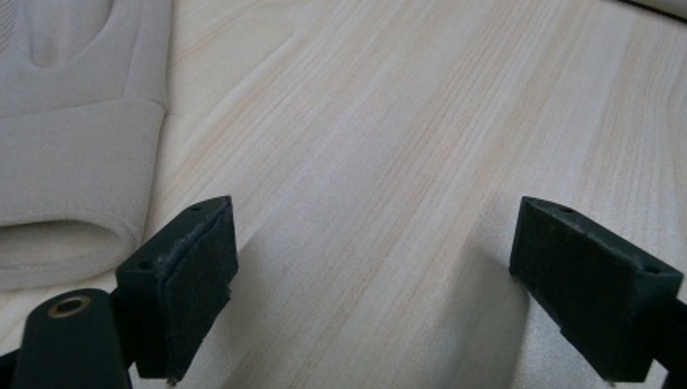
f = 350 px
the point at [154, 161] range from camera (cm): 12.0
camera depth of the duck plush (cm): Not in frame
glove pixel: [73, 162]
